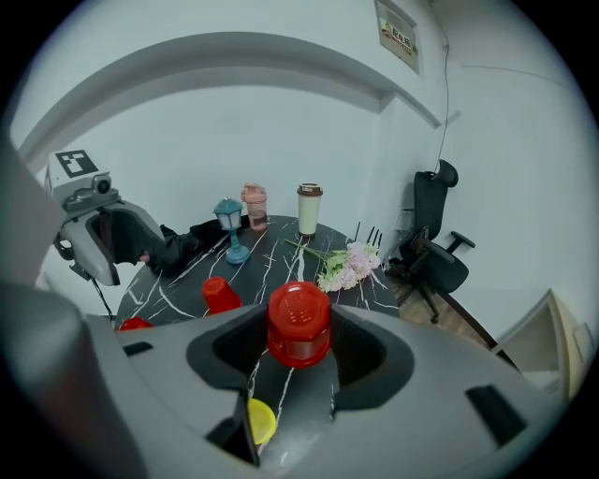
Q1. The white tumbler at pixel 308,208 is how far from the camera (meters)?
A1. 0.476

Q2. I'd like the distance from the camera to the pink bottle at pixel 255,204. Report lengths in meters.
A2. 0.516

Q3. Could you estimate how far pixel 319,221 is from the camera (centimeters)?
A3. 89.7

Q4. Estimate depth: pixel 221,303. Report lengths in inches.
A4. 9.3

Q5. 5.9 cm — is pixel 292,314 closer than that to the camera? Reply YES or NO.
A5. NO.

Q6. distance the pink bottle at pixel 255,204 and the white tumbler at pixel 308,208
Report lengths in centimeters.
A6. 20.4

